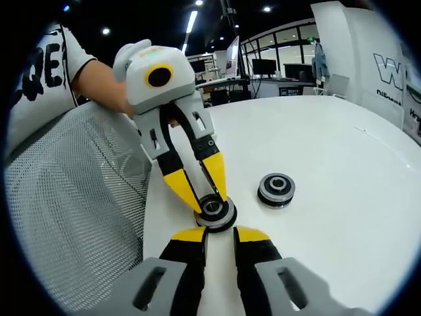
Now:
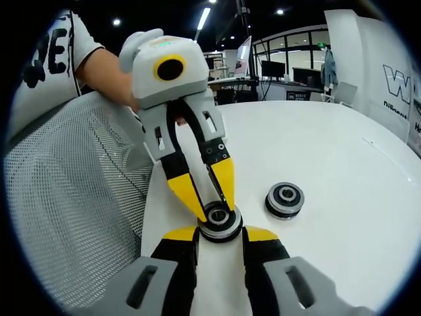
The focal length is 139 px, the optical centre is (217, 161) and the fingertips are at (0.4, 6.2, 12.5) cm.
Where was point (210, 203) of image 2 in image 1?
[205, 196]
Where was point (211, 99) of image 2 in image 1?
[199, 100]
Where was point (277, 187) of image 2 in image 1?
[268, 177]
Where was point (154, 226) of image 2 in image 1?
[156, 223]
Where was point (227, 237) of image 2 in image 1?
[221, 227]
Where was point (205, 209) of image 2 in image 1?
[200, 201]
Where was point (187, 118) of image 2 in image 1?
[178, 119]
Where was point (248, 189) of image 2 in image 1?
[240, 182]
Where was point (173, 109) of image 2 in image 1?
[165, 112]
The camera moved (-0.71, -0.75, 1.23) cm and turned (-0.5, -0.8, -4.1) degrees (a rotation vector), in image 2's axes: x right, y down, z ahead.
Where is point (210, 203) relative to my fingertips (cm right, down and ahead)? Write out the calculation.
Same point in image 1: (205, 196)
Lens distortion: small
Without the rotation = (205, 196) rotated by (0.5, 0.8, 4.1) degrees = (205, 194)
Disparity in y = 194 − 203 = -9 px, too small to triangulate
Depth by eye ≈ 13.9 cm
Right of the camera = (x − centre x) × depth / focal length = (210 − 217) × 13.9 / 139 = -0.7 cm
Down from the camera = (y − centre y) × depth / focal length = (203 − 161) × 13.9 / 139 = 4.2 cm
From the fingertips = (right, down, depth) − fingertips = (-0.7, 4.2, 13.9) − (0.4, 6.2, 12.5) = (-1.1, -2.0, 1.4) cm
Between the fingers? no
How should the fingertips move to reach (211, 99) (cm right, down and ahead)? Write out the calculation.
Same point in image 1: (199, 100)
Lens distortion: small
Without the rotation = (199, 100) rotated by (0.5, 0.8, 4.1) degrees = (205, 98)
Disparity in x = 205 − 211 = -6 px, too small to triangulate
Depth by eye ≈ 13.5 cm
Right of the camera ≈ -0.6 cm
Down from the camera ≈ -6.5 cm
From the fingertips = (right, down, depth) − fingertips = (-0.6, -6.5, 13.5) − (0.4, 6.2, 12.5) = (-1.0, -12.7, 1.0) cm
Between the fingers? no
